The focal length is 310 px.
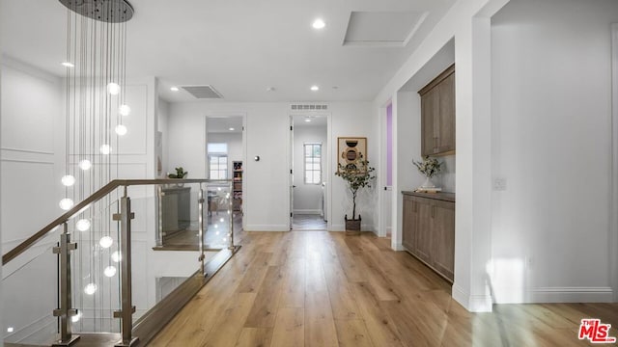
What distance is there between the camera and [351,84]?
5.11 metres

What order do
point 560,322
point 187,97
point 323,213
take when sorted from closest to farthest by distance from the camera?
1. point 560,322
2. point 187,97
3. point 323,213

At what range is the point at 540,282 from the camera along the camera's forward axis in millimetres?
2775

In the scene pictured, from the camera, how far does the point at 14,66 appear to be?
4262 mm

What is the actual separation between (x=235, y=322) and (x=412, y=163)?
128 inches

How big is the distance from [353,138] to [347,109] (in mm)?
600

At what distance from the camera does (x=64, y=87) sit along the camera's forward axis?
16.6 feet

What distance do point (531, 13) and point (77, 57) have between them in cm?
527

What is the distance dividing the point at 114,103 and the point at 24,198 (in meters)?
1.85

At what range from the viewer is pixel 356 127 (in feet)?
20.5

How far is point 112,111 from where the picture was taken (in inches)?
198

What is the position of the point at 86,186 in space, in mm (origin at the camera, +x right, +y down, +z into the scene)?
(-3517, 206, 4906)

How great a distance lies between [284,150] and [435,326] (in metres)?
4.46

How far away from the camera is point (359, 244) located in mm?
5023

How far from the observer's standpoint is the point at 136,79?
489 cm

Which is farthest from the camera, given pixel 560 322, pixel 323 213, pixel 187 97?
pixel 323 213

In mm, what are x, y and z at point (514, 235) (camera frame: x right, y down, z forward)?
(1814, 550, 2744)

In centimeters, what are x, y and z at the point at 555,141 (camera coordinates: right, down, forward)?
(219, -29, 276)

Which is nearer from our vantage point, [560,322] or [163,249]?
[560,322]

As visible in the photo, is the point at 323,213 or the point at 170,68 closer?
the point at 170,68

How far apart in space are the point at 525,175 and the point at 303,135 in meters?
6.70

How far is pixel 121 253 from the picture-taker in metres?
2.19

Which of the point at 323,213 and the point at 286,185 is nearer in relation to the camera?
the point at 286,185
